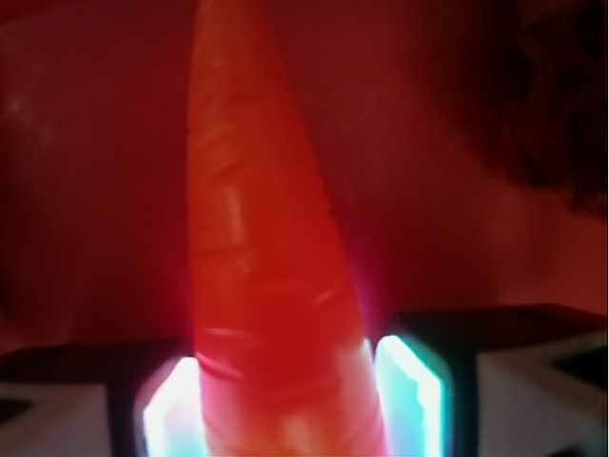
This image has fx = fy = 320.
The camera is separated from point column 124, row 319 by 2.5 inches.
